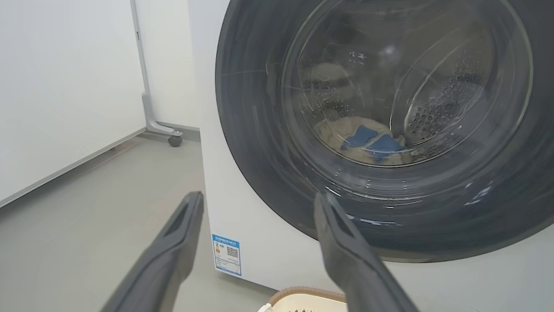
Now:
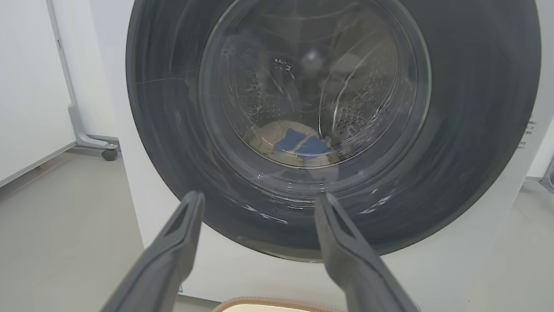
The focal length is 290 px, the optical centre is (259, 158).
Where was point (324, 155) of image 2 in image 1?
[397, 154]
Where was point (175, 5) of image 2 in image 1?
[267, 1]
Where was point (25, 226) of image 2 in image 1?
[102, 200]
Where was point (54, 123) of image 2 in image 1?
[129, 109]
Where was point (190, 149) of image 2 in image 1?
[266, 139]
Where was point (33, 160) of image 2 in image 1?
[110, 142]
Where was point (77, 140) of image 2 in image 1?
[147, 126]
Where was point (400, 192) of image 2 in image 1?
[484, 198]
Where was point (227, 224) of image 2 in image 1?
[294, 214]
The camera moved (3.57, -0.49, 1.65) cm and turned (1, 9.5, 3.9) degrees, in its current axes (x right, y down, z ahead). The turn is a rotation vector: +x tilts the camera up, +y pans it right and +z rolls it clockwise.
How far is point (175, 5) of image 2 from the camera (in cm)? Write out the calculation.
Match in image 1: (267, 1)
Lens distortion: small
With the camera's turn undone = (267, 1) rotated by (-1, -9.5, -3.9) degrees = (208, 7)
Disparity in x = 208 - 175 = 33 px
Pixels from centre = 208 - 259 = -51 px
Depth = (focal length × move right - pixels from centre × move ahead) / disparity = (290 × 3.57 - (-51) × 1.65) / 33 = (1035.3 - (-84.15)) / 33 = 1119.45 / 33 = 33.9 cm
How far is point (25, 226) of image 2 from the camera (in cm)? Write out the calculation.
Match in image 1: (102, 200)
Lens distortion: too large to triangulate
Depth by eye ≈ 86.6 cm
